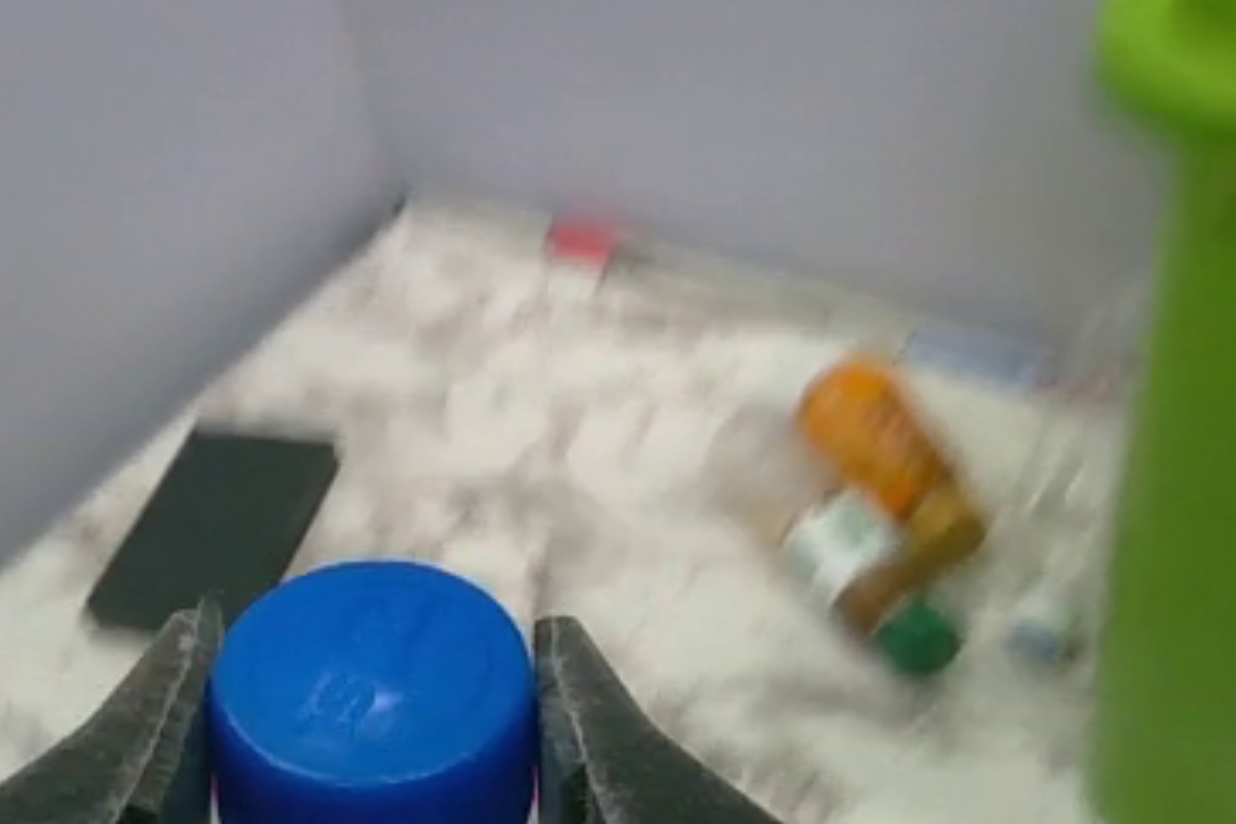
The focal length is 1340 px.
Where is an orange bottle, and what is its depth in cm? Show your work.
Pixel: (863, 423)
Edges: (828, 373), (955, 563)
Size in pixels = √((955 − 828)² + (563 − 373)²) = 229 px
Physical size ≈ 12.0 cm
Depth = focal length × physical size / size in pixels = 1340 × 12.0 / 229 = 70.2 cm
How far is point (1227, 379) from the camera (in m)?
0.376
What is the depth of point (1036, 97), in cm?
68.2
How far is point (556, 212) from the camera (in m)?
0.969
